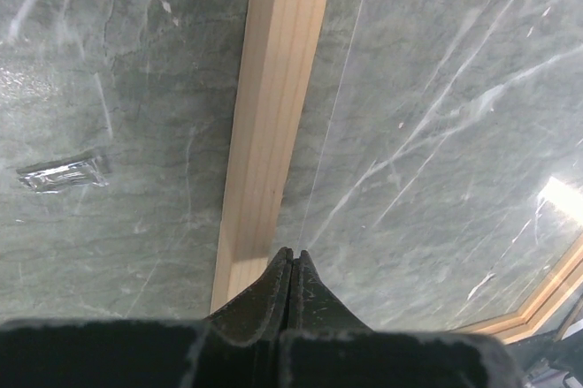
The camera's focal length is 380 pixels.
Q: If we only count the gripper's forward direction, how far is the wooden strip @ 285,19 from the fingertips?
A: 2.8 cm ahead.
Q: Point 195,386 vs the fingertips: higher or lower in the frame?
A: In the frame, point 195,386 appears lower than the fingertips.
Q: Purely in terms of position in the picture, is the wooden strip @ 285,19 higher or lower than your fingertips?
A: In the picture, the wooden strip @ 285,19 appears higher than the fingertips.
